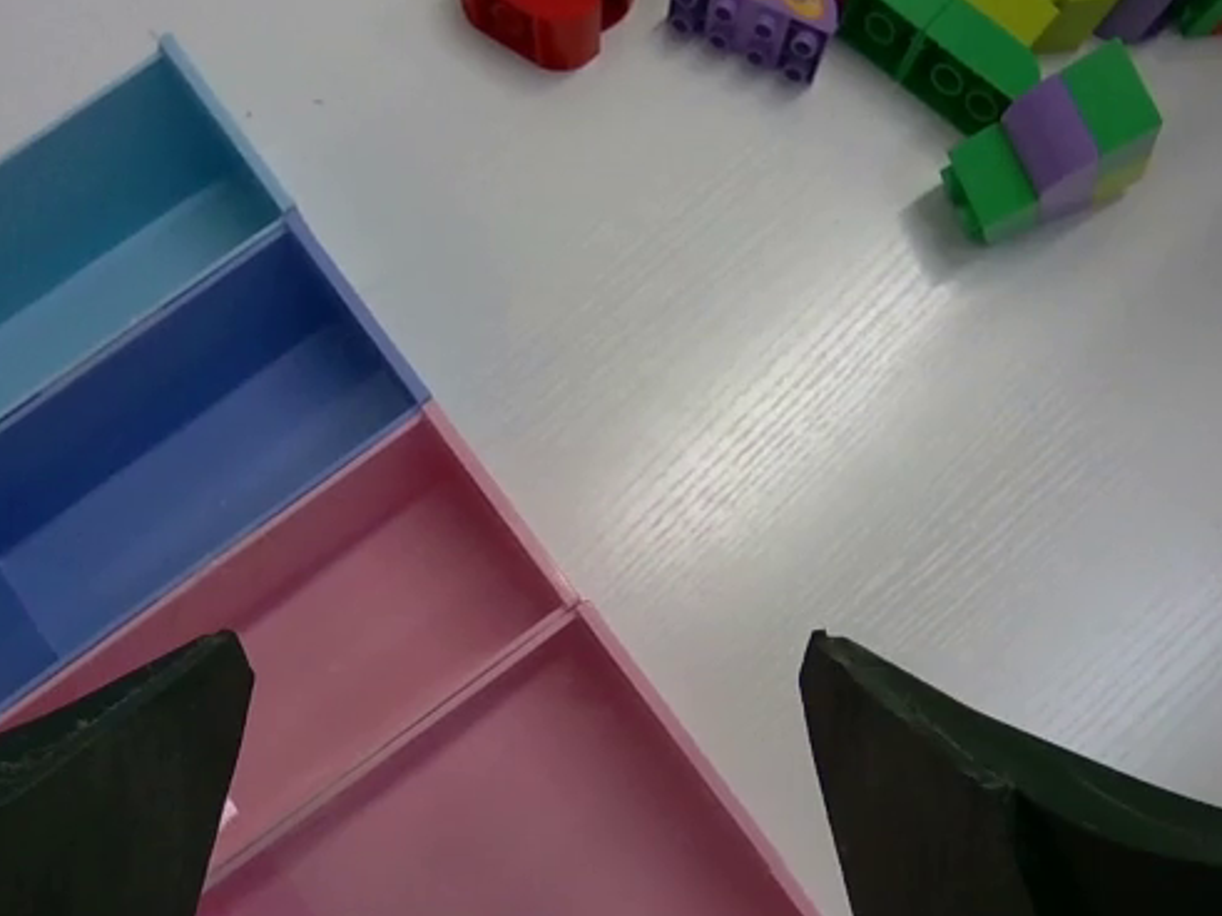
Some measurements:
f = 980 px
Could you work out how the blue tray at <260, 382> must move to reach the purple brick at <1044, 123>, in terms of the camera's left/right, up/down and forward/back? (Unit: metres)
Right by 0.273 meters; up by 0.079 meters; back by 0.045 meters
Going by the photo, to move the blue tray at <260, 382> to where the green brick at <989, 190> is, would you go right or left?
Right
Looking at the frame, which way is the blue tray at <260, 382> from the green brick at <989, 190>, up or down?
Down
